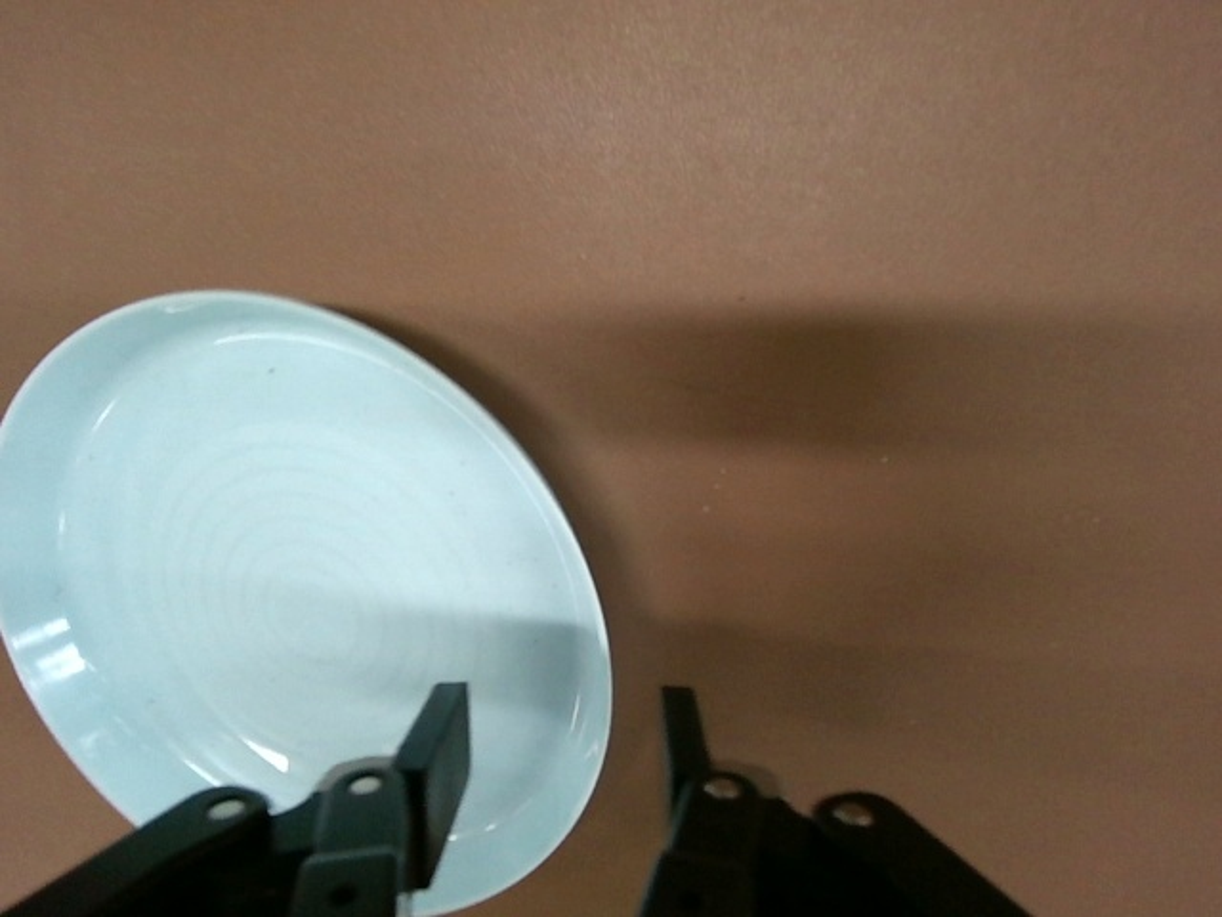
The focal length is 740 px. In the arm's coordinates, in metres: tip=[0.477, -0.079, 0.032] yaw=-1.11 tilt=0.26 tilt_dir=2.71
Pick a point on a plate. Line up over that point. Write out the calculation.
Plate: at (273, 530)
Where the gripper would land: (592, 669)
Error right in the image ≈ -0.093 m
Error up in the image ≈ 0.029 m
Image right, in the arm's axes = (cos(yaw), sin(yaw)) = (cos(-1.11), sin(-1.11)) = (0.445, -0.896)
Image up, in the arm's axes = (-sin(yaw), cos(yaw)) = (0.896, 0.445)
Move = error right × image right + error up × image up = -0.093 × (0.445, -0.896) + 0.029 × (0.896, 0.445) = (-0.015, 0.096) m
Goal = tip + move = (0.477, -0.079) + (-0.015, 0.096) = (0.462, 0.017) m
Length of the move = √((-0.015)² + 0.096²) = 0.097 m
Lined up before the move (within 0.02 m)? 0.097 ≥ 0.02, so no
